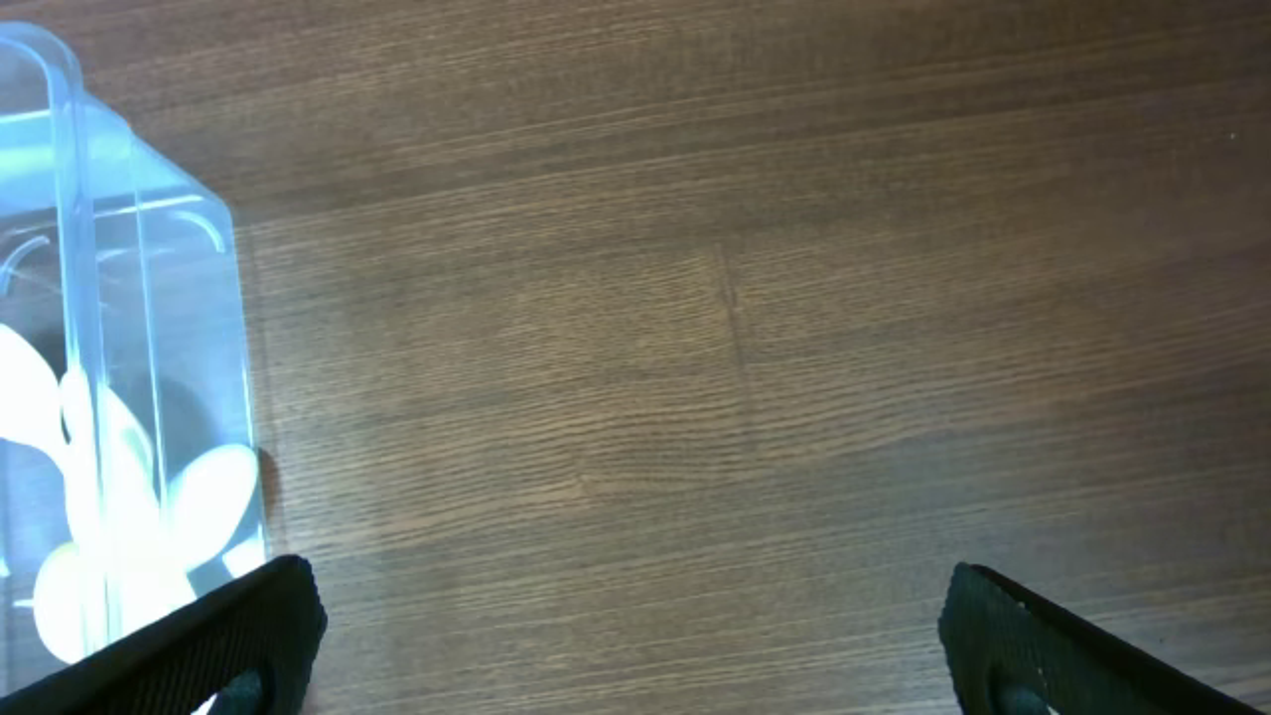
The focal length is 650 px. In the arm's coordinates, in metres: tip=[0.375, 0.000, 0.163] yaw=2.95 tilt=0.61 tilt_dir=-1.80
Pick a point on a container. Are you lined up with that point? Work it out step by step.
Container: pixel (130, 485)
Spot straight below the gripper: (618, 517)
Error right in the image ~ -0.186 m
Error up in the image ~ 0.011 m
Image right, in the arm's axes = (cos(yaw), sin(yaw)) = (cos(2.95), sin(2.95)) = (-0.982, 0.190)
Image up, in the arm's axes = (-sin(yaw), cos(yaw)) = (-0.190, -0.982)
Move = error right * image right + error up * image up = -0.186 * (-0.982, 0.190) + 0.011 * (-0.190, -0.982) = (0.181, -0.046) m
New position = tip + move = (0.375, 0.000) + (0.181, -0.046) = (0.556, -0.046) m
Length of the move = sqrt(0.181**2 + (-0.046)**2) = 0.187 m
Lined up (within 0.02 m)? 0.187 >= 0.02, so no
